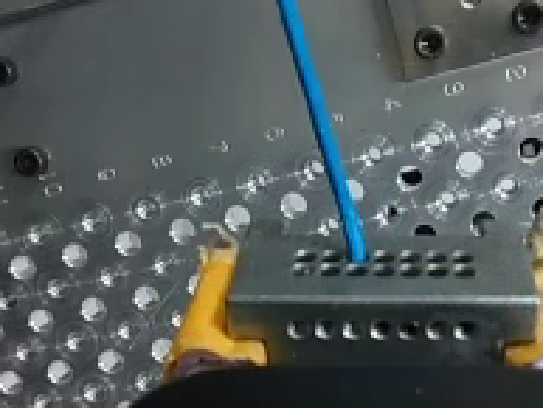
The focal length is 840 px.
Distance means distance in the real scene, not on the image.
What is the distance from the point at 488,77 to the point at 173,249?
122mm

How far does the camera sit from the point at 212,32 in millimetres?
278

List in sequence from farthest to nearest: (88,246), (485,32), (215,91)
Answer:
(88,246) > (215,91) > (485,32)

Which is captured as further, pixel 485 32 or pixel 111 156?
pixel 111 156

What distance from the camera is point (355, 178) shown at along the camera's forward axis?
0.28 metres

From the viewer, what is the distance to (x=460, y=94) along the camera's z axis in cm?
26.4

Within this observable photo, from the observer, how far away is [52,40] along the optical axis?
291mm

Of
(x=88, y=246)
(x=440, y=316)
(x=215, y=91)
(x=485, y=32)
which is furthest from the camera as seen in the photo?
(x=88, y=246)

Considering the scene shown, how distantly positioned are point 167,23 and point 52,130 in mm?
55

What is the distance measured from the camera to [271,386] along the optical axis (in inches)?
3.46

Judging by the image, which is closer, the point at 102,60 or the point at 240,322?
the point at 240,322

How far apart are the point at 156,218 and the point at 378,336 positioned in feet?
0.61

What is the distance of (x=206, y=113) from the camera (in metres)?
0.28

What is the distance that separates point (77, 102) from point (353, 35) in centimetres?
9.6

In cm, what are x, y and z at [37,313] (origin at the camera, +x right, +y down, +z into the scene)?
(-8.3, 3.9, 31.4)

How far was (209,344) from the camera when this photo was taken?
0.385 ft

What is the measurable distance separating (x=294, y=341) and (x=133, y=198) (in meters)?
0.18

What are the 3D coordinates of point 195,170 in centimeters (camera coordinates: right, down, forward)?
(-2.5, -1.1, 28.9)

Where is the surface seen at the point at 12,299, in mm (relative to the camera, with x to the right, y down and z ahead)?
(-92, 35, 317)

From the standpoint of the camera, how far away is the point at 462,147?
267 millimetres

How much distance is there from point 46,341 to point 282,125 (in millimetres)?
119

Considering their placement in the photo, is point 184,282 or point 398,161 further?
point 184,282

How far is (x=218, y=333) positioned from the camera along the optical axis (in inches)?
4.73
